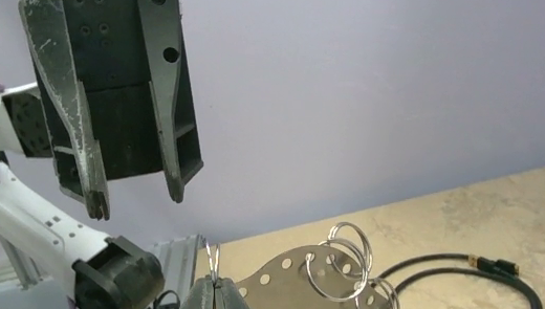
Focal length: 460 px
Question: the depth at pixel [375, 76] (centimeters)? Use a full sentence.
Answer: The depth of pixel [375, 76] is 71.5 centimeters.

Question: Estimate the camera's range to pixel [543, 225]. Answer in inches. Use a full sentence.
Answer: From where the picture was taken, pixel [543, 225] is about 23.8 inches away.

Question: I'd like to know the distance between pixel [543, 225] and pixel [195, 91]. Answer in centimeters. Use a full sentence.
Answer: Measured point to point, pixel [543, 225] and pixel [195, 91] are 50.0 centimeters apart.

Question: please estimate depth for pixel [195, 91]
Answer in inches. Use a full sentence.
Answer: Pixel [195, 91] appears at a camera distance of 27.2 inches.

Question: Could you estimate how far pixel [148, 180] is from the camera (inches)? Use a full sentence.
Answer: Pixel [148, 180] is at a depth of 28.8 inches.

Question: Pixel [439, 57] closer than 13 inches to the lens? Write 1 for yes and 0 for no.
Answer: 0

